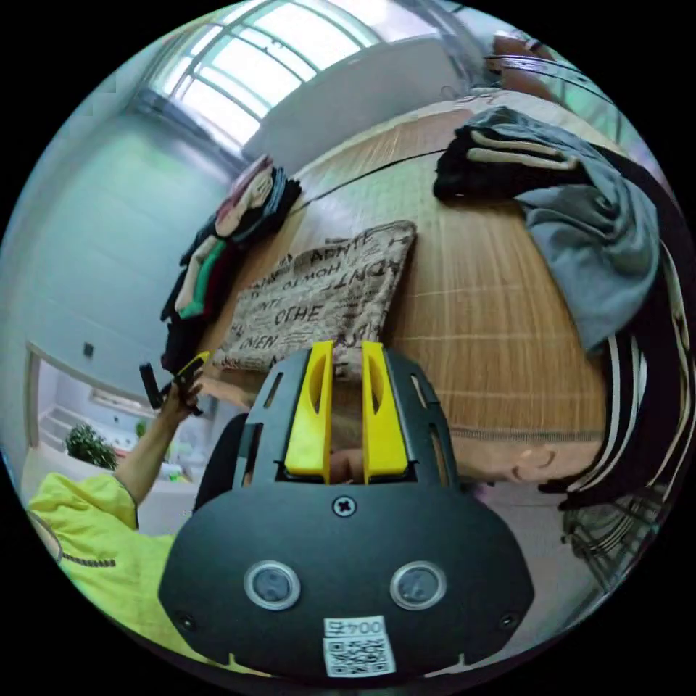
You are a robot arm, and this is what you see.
Operator: Roughly how much farther back than the spot at <291, 336> is the spot at <320, 177>?
(A) 779 mm
(B) 549 mm
(C) 388 mm
Robot: (B) 549 mm
Operator: Say how much deeper the spot at <235, 285> sits than the spot at <442, 362>.
(A) 203 mm
(B) 738 mm
(C) 387 mm
(D) 107 mm
Robot: (B) 738 mm
Operator: Need the farther of the spot at <373, 492> and the spot at <294, 307> from the camera.
(A) the spot at <373, 492>
(B) the spot at <294, 307>
Robot: (B) the spot at <294, 307>
Operator: What distance separates the spot at <279, 491> from the camera?
(A) 95 mm
(B) 49 mm
(C) 25 mm
(D) 13 mm
Robot: (B) 49 mm
